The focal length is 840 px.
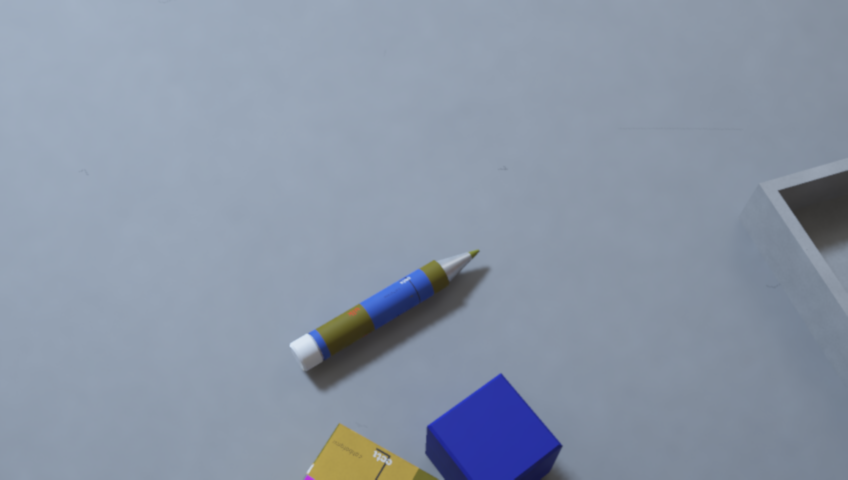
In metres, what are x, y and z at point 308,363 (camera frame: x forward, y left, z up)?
(0.388, 0.053, -0.057)

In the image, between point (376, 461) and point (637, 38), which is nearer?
point (376, 461)

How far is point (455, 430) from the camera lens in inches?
13.48

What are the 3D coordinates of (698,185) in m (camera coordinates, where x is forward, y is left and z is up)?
(0.458, -0.150, 0.030)

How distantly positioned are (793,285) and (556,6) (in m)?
0.227

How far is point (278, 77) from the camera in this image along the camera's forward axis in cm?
49.4

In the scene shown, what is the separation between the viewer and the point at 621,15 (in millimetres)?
526

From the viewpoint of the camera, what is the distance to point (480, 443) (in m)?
0.340

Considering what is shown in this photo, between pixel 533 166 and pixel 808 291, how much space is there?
15.3 centimetres

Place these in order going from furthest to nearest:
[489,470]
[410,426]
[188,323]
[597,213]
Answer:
1. [597,213]
2. [188,323]
3. [410,426]
4. [489,470]

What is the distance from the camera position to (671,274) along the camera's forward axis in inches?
16.87

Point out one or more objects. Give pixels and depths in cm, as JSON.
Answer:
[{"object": "marker", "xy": [377, 310], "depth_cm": 39.9}]

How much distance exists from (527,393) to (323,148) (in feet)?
0.582

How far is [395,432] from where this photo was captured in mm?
382

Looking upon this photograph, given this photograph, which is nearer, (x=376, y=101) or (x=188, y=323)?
(x=188, y=323)

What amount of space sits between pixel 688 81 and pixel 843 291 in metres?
0.165

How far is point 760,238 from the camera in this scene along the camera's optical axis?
43.3 centimetres

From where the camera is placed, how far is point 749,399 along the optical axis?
0.394 metres
